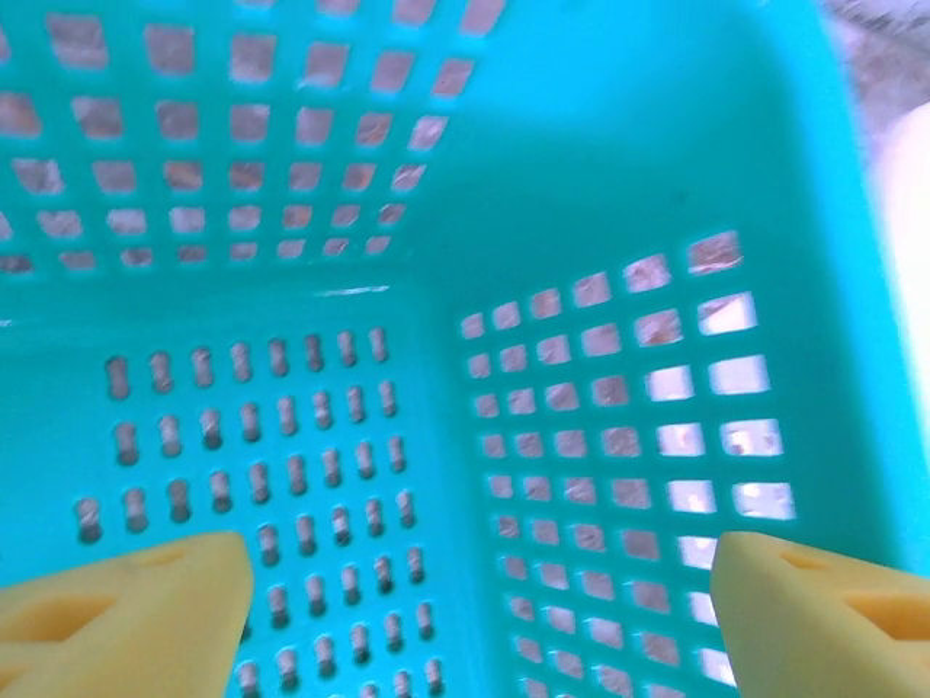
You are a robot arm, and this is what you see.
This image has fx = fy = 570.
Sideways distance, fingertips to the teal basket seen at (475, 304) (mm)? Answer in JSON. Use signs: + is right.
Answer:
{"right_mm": -1}
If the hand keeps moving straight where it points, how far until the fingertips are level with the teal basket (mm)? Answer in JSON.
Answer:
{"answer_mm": 71}
